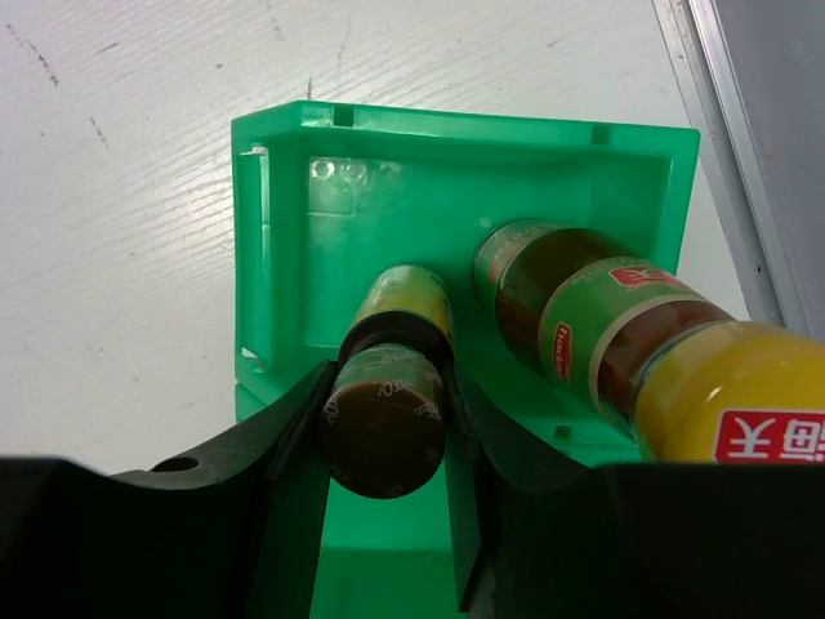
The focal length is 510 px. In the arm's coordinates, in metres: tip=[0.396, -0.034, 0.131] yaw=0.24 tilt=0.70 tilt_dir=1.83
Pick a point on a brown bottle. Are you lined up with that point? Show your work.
Brown bottle: pixel (401, 311)
Spot straight below the gripper: (391, 373)
Offset right in the image ≈ 0.003 m
Offset up in the image ≈ 0.019 m
Image right, in the arm's axes = (cos(yaw), sin(yaw)) = (cos(0.24), sin(0.24)) = (0.971, 0.238)
Image up, in the arm's axes = (-sin(yaw), cos(yaw)) = (-0.238, 0.971)
Move = offset right * image right + offset up * image up = 0.003 * (0.971, 0.238) + 0.019 * (-0.238, 0.971) = (-0.002, 0.019) m
Target = tip + move = (0.396, -0.034) + (-0.002, 0.019) = (0.394, -0.015) m
Distance to move = sqrt((-0.002)^2 + 0.019^2) = 0.019 m
Lined up (within 0.02 m)? 0.019 < 0.02, so yes
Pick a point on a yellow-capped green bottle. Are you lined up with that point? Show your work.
Yellow-capped green bottle: pixel (606, 335)
Spot straight below the gripper: (391, 373)
Offset right in the image ≈ 0.048 m
Offset up in the image ≈ 0.021 m
Image right, in the arm's axes = (cos(yaw), sin(yaw)) = (cos(0.24), sin(0.24)) = (0.971, 0.238)
Image up, in the arm's axes = (-sin(yaw), cos(yaw)) = (-0.238, 0.971)
Move = offset right * image right + offset up * image up = 0.048 * (0.971, 0.238) + 0.021 * (-0.238, 0.971) = (0.042, 0.032) m
Target = tip + move = (0.396, -0.034) + (0.042, 0.032) = (0.438, -0.002) m
Distance to move = sqrt(0.042^2 + 0.032^2) = 0.053 m
Lined up (within 0.02 m)? 0.053 >= 0.02, so no
